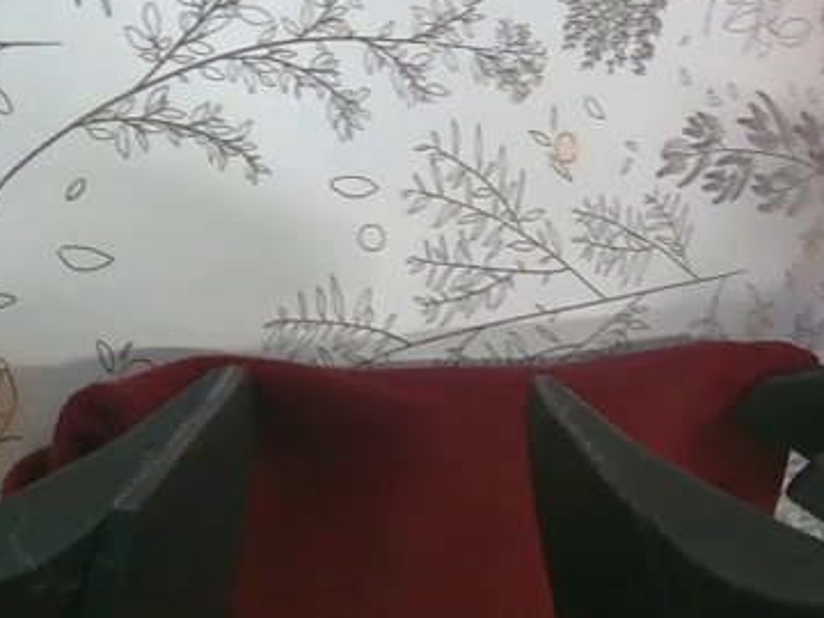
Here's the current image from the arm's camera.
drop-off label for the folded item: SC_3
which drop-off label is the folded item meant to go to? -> it's meant to go to SC_3.
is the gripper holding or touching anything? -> its fingers are over the dark red fabric, but it's not clear if they're touching it.
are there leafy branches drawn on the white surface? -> yes, it's covered in drawings of leafy branches.
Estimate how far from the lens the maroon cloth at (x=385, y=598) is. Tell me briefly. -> The depth is 0.184 metres.
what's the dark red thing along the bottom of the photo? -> a piece of cloth
